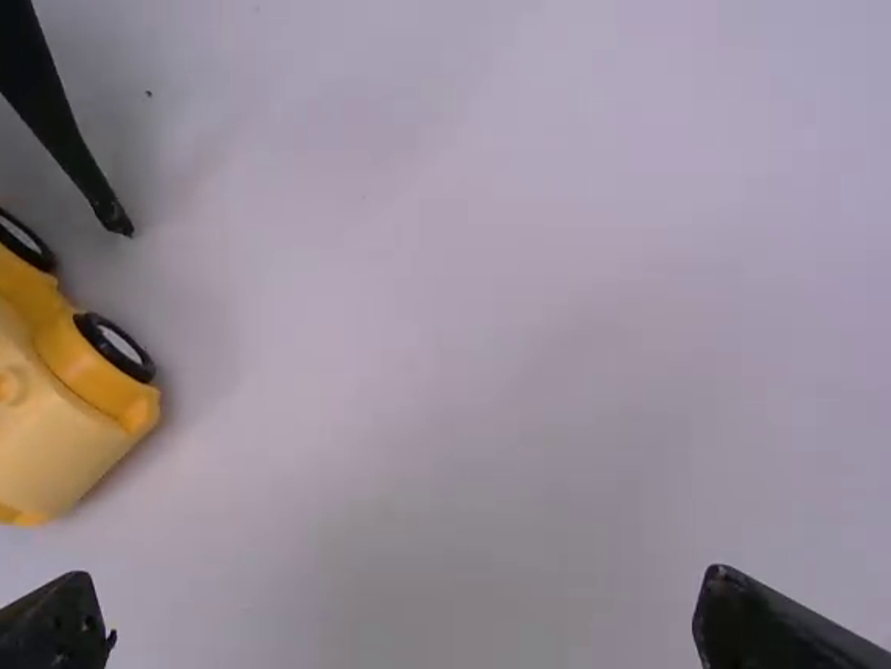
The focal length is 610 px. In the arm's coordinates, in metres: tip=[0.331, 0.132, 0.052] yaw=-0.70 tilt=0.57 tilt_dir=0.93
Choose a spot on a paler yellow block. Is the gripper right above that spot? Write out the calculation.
Paler yellow block: pixel (28, 389)
Where the gripper would land: (412, 530)
Offset right in the image ~ -0.096 m
Offset up in the image ~ 0.041 m
Image right, in the arm's axes = (cos(yaw), sin(yaw)) = (cos(-0.70), sin(-0.70)) = (0.765, -0.644)
Image up, in the arm's axes = (-sin(yaw), cos(yaw)) = (0.644, 0.765)
Move = offset right * image right + offset up * image up = -0.096 * (0.765, -0.644) + 0.041 * (0.644, 0.765) = (-0.047, 0.093) m
New position = tip + move = (0.331, 0.132) + (-0.047, 0.093) = (0.284, 0.225) m
Distance to move = sqrt((-0.047)**2 + 0.093**2) = 0.104 m
Lined up (within 0.02 m)? 0.104 >= 0.02, so no
